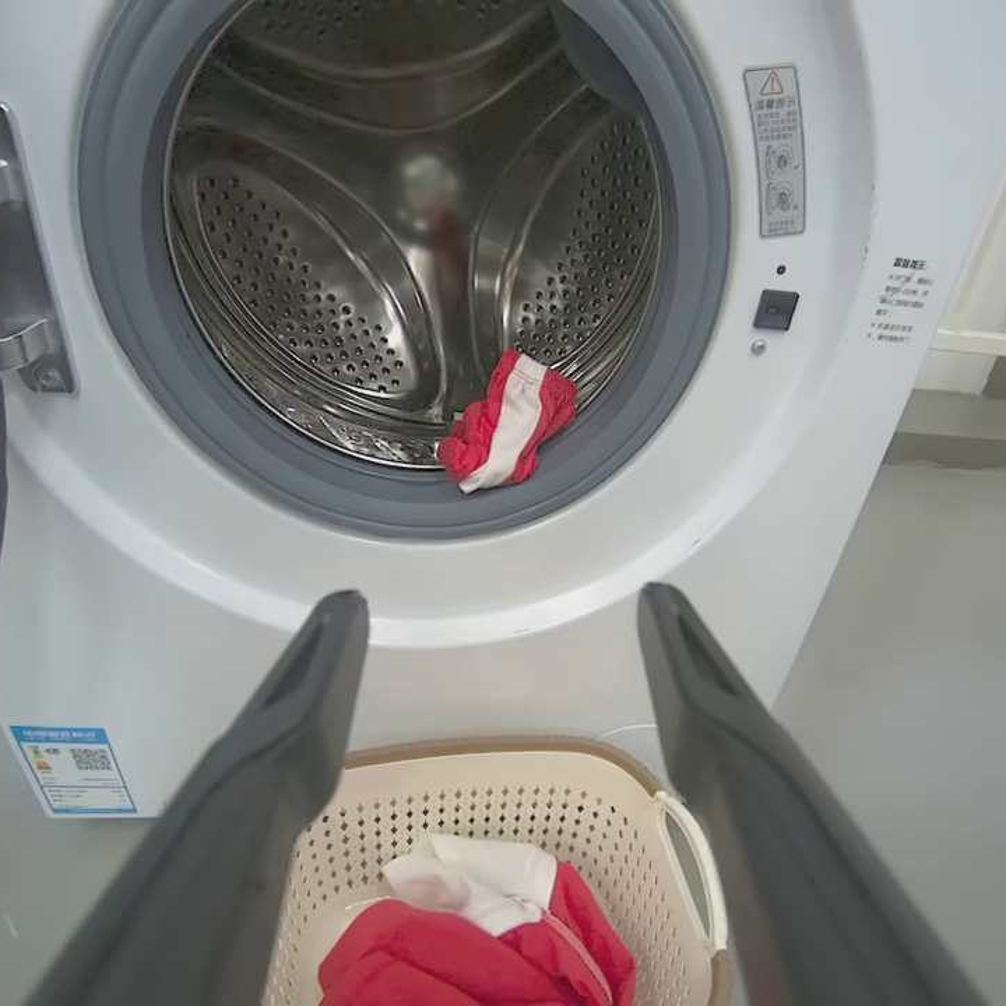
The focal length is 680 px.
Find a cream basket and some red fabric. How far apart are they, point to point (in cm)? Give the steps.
Cream basket: at (545, 791), depth ≈ 53.6 cm
Red fabric: at (415, 959), depth ≈ 44.6 cm
Difference in the image plane ≈ 11.9 cm
Depth difference = 53.6 - 44.6 = 9.0 cm
Distance = √(difference in the image plane² + depth difference²) = √(11.9² + 9.0²) = 14.9 cm
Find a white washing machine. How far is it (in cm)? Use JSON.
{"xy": [563, 214], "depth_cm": 66.7}
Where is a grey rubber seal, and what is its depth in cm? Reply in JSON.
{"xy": [396, 505], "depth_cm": 43.4}
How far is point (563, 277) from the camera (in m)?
0.710
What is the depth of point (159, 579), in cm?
42.0
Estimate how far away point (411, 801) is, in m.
0.519
